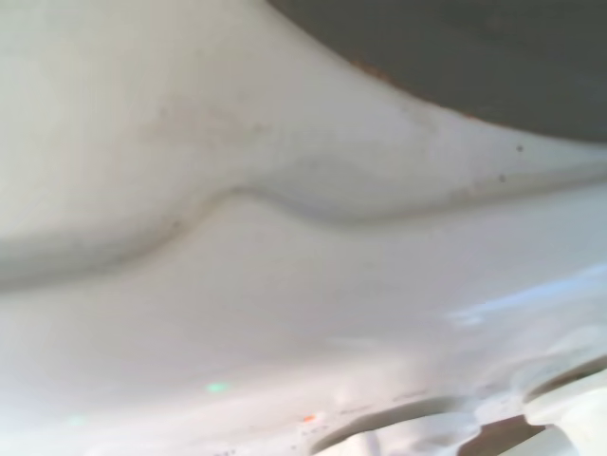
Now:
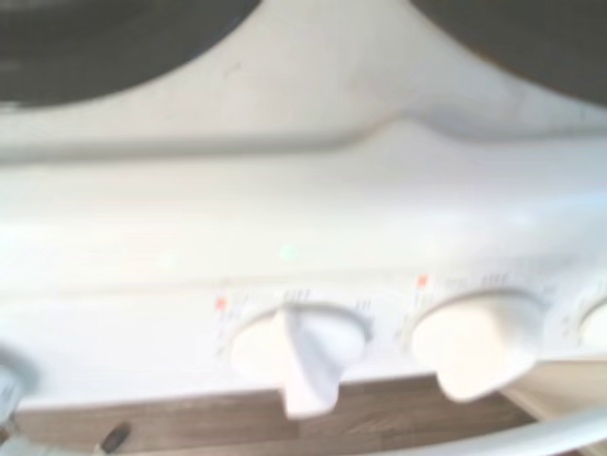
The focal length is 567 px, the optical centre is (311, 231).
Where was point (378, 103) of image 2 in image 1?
[205, 164]
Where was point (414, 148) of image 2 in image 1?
[264, 251]
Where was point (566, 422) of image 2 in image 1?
out of view
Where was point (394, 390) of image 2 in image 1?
hidden
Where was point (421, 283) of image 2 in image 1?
[307, 420]
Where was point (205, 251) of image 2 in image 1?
out of view
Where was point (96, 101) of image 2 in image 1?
out of view
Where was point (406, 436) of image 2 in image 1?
hidden
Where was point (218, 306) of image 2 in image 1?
out of view
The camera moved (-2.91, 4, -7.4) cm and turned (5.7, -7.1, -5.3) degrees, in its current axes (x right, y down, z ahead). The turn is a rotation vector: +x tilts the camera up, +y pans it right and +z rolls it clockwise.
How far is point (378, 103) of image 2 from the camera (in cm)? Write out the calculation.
In image 1: (205, 164)
Lens distortion: small
With the camera's turn undone = (205, 164) rotated by (-5.7, 7.1, 5.3) degrees = (281, 215)
Parallax in y = 215 - 103 = 112 px
Pixels from centre = 215 - 231 = -16 px
Depth = (focal length * move down - pixels from centre * move ahead) / parallax = (567 * 4 - (-16) * (-7.4)) / 112 = (2268 - 118.4) / 112 = 2149.6 / 112 = 19.2 cm
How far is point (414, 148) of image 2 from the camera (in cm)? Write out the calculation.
In image 1: (264, 251)
Lens distortion: small
With the camera's turn undone = (264, 251) rotated by (-5.7, 7.1, 5.3) degrees = (330, 307)
Parallax in y = 307 - 148 = 159 px
Pixels from centre = 307 - 231 = 76 px
Depth = (focal length * move down - pixels from centre * move ahead) / parallax = (567 * 4 - 76 * (-7.4)) / 159 = (2268 - (-562.4)) / 159 = 2830.4 / 159 = 17.8 cm
